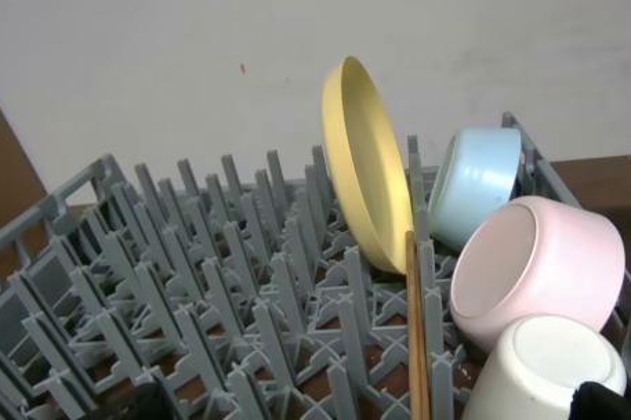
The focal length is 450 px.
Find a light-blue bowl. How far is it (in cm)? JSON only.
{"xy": [475, 180], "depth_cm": 33.7}
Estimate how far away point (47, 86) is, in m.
0.587
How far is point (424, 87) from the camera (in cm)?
56.7
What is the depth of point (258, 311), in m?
0.283
